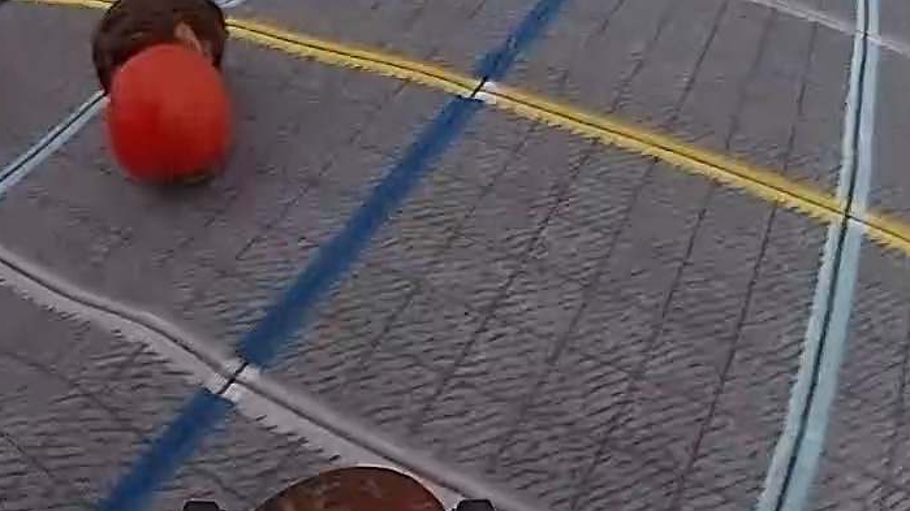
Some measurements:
If each object's y is its pixel distance from the top edge of the image, which is nearer zero, the red round fruit @ <169, 103> or the dark brown fruit @ <162, 9>?
Answer: the dark brown fruit
Picture a shutter sliding up over the image from the bottom. Which gets covered first: the dark brown fruit @ <162, 9> or the red round fruit @ <169, 103>?
Answer: the red round fruit
